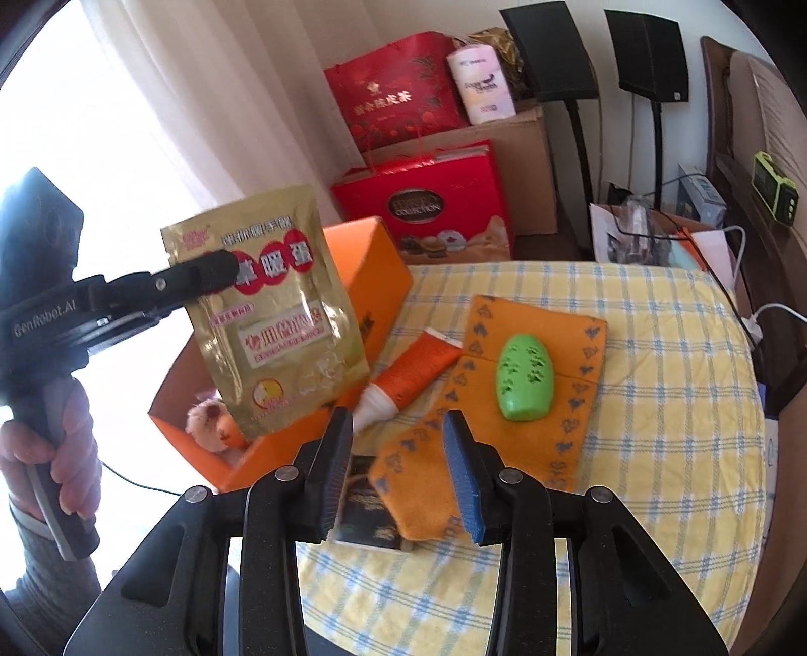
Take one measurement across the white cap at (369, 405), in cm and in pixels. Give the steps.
True size ≈ 2.8 cm
Edges: (363, 391), (376, 422)
Size in the image = √((376 − 363)² + (422 − 391)²) = 34 px
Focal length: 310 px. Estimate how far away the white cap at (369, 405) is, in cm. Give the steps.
Depth = focal length × true size / size in the image = 310 × 2.8 / 34 = 25.5 cm
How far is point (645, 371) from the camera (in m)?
0.196
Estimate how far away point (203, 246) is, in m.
0.126
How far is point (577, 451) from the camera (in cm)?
17.5
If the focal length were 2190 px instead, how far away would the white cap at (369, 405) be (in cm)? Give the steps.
Depth = focal length × true size / size in the image = 2190 × 2.8 / 34 = 180.4 cm
